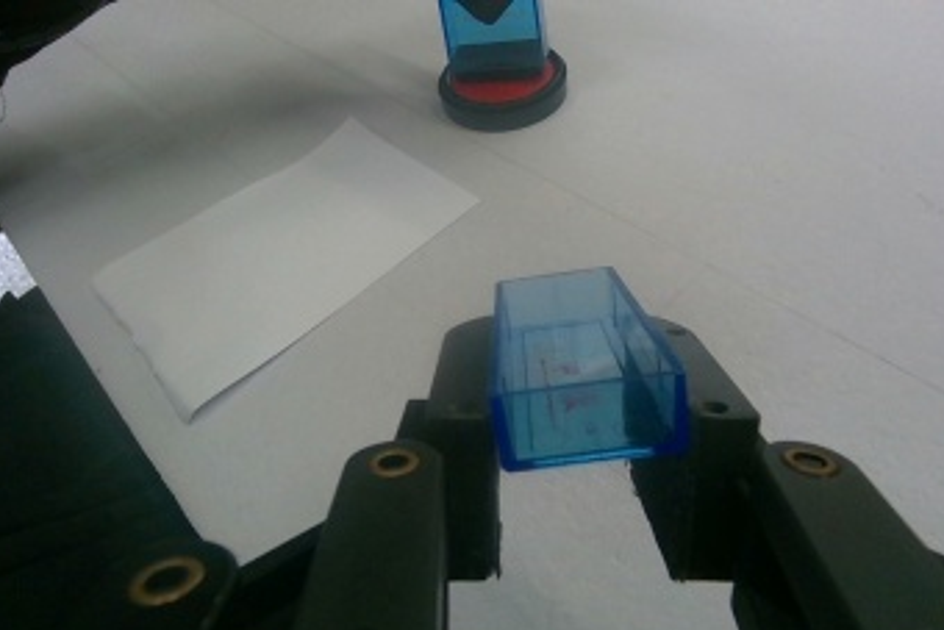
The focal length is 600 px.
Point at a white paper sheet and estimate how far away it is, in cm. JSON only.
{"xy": [234, 284], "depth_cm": 26.4}
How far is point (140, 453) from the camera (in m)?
0.223
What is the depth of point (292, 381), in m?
0.230
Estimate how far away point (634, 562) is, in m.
0.178
